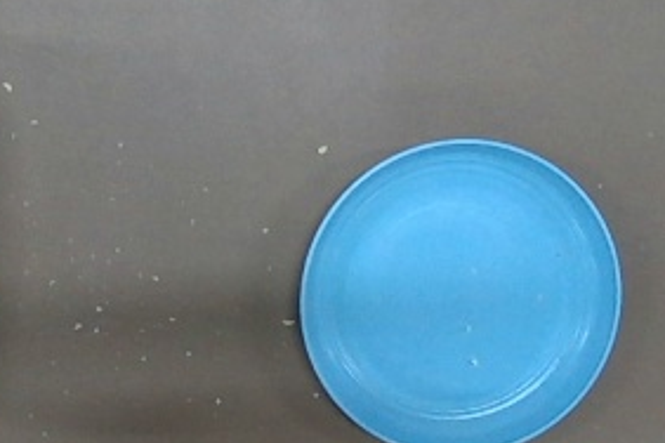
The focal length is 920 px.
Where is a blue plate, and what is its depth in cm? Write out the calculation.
Position in the image: (463, 279)
Endpoints: (300, 298), (619, 298)
Size in the image = 619 − 300 = 319 px
Real size ≈ 19.8 cm
Distance from the camera = focal length × real size / size in the image = 920 × 19.8 / 319 = 57.1 cm
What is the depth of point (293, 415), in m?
0.59
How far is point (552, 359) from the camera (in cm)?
57.9
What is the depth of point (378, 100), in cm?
56.6
